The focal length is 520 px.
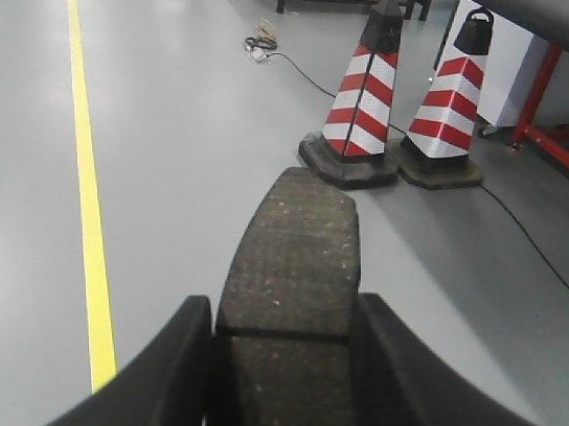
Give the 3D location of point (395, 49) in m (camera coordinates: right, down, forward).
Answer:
(0.399, -0.588, 1.845)

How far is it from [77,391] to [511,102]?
2139 mm

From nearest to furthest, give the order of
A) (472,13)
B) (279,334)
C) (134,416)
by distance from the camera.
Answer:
(134,416), (279,334), (472,13)

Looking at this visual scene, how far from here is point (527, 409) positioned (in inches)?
52.21

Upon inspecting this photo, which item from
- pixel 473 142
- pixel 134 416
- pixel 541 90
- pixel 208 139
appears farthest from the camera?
pixel 473 142

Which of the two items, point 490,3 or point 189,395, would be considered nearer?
point 189,395

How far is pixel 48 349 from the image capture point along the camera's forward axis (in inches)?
49.73

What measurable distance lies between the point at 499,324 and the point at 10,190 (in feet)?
5.253

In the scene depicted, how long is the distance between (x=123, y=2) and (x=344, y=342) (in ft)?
12.130

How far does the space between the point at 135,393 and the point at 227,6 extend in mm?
3868

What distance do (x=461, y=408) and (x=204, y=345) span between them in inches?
2.25

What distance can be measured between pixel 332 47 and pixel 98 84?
1.520 meters

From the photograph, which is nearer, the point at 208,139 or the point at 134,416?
the point at 134,416

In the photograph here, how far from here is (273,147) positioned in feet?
7.139

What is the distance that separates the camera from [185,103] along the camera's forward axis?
7.787 feet

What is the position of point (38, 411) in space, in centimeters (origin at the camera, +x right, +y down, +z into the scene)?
(-53.3, 43.1, 113.7)

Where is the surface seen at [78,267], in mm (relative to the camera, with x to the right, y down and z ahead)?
(-586, 156, 1481)

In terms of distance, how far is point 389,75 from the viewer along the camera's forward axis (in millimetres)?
1891

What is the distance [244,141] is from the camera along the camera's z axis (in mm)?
2179

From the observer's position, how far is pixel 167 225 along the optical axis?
1683 millimetres

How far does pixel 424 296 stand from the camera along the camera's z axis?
63.37 inches

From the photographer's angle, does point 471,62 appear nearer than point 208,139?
Yes

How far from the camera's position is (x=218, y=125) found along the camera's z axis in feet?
7.397
